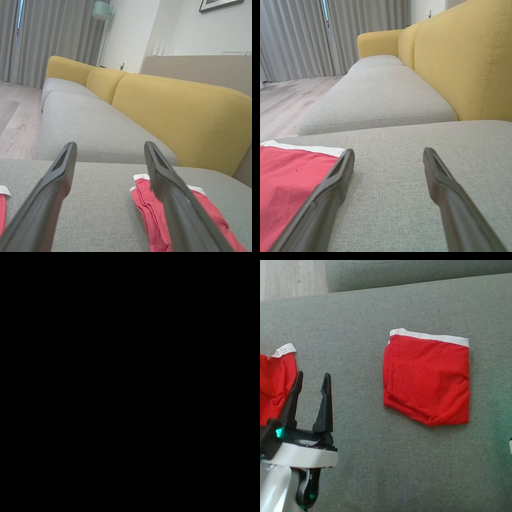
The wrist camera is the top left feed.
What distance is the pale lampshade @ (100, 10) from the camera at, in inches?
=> 109 in.
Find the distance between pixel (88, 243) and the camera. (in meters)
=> 0.20 m.
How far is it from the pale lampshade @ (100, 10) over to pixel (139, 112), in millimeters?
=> 2402 mm.
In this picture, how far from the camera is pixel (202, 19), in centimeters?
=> 159 cm.
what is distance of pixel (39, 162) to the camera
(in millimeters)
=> 355 mm.
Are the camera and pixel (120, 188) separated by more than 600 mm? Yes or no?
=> No.
